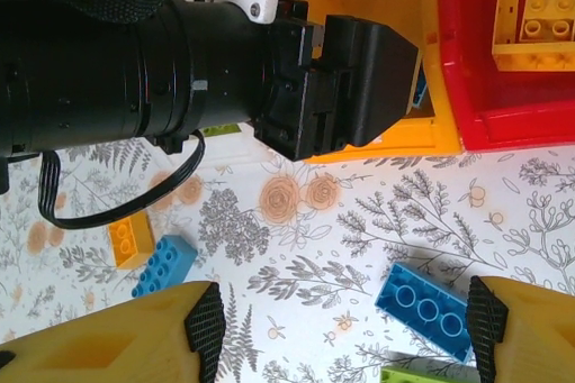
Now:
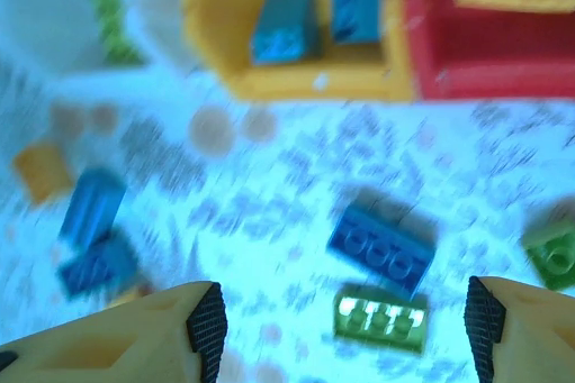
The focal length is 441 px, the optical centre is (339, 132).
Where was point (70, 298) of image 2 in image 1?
hidden
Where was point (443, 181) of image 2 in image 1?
[496, 240]
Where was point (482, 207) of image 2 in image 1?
[539, 267]
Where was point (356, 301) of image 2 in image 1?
[405, 377]
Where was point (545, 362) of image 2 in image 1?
on the gripper
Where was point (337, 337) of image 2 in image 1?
out of view
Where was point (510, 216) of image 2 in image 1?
[571, 276]
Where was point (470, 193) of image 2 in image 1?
[526, 252]
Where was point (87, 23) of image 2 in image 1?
hidden
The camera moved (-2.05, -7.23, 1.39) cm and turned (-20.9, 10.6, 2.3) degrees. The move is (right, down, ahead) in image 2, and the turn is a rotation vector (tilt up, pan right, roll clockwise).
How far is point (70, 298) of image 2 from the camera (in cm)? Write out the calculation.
In image 1: hidden, so can't triangulate
Depth ≈ 36.9 cm
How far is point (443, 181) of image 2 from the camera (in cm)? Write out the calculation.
In image 1: (496, 240)
Lens distortion: small
Without the rotation = (496, 240) rotated by (20.9, -10.6, -2.3) degrees = (407, 71)
Disparity in y = 71 − 181 = -110 px
Pixels from centre = 71 − 132 = -61 px
Depth = (focal length × move down − pixels from centre × move ahead) / disparity = (441 × (-7.23) − (-61) × 1.39) / (-110) = (-3188.43 − (-84.79)) / (-110) = -3103.64 / (-110) = 28.2 cm
